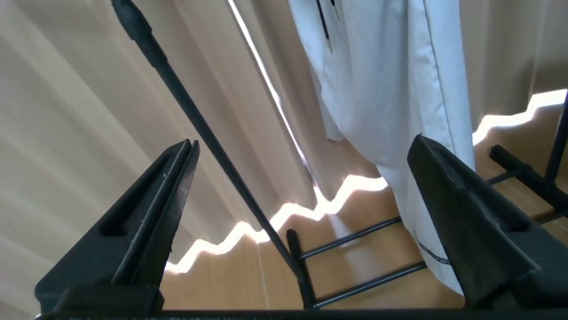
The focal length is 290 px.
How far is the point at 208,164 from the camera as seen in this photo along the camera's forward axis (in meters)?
0.845

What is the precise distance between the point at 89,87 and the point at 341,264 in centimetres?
83.1

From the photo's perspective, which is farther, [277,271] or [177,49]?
[277,271]

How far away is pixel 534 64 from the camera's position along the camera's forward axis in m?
0.816

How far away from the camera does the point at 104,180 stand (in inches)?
32.26

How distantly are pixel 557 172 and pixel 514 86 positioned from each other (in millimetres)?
277

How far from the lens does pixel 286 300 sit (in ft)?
2.893

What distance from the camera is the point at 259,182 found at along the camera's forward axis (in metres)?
0.933

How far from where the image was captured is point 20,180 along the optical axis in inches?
30.33

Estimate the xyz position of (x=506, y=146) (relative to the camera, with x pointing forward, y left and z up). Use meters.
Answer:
(0.934, -0.737, 0.044)

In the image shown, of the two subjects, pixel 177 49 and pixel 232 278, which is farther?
pixel 232 278

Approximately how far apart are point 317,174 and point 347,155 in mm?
130

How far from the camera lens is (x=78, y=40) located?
0.603 m

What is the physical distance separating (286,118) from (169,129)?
1.013 ft

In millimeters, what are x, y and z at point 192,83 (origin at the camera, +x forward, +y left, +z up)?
(709, 217, 188)

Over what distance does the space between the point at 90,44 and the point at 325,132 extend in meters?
0.628

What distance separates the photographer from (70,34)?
1.950 feet

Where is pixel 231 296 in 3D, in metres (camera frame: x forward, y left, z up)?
(0.962, 0.165, -0.455)

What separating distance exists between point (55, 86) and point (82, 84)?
0.058 m

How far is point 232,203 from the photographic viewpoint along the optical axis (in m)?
0.966

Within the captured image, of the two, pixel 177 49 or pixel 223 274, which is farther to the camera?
pixel 223 274
